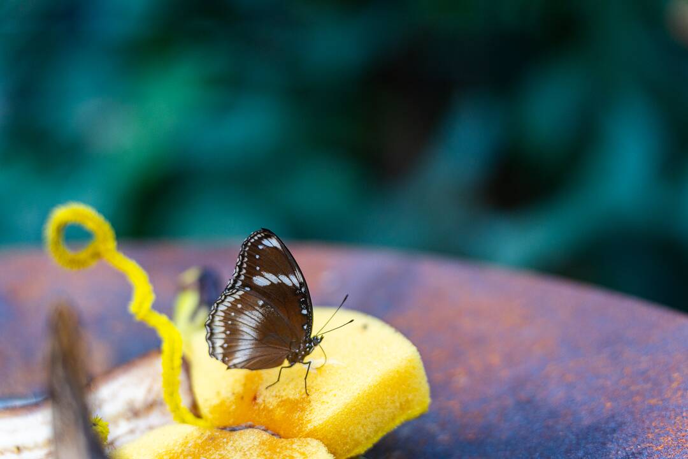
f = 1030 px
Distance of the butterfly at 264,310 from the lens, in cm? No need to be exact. 30 cm
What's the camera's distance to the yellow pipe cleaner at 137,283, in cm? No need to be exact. 30 cm
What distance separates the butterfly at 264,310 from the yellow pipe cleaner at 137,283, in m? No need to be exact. 0.04 m
